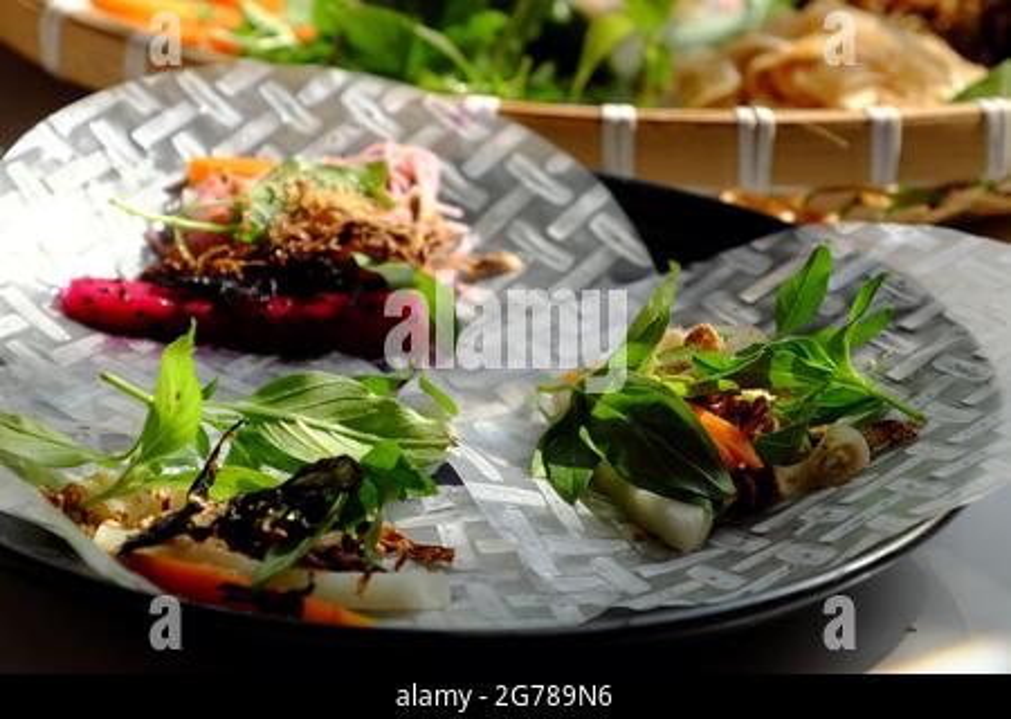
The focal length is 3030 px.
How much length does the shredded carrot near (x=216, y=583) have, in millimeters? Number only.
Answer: 66
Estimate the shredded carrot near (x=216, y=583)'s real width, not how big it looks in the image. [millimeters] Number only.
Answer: 9
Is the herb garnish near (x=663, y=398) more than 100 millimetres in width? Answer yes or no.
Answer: no
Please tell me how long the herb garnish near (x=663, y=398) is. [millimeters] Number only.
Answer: 108
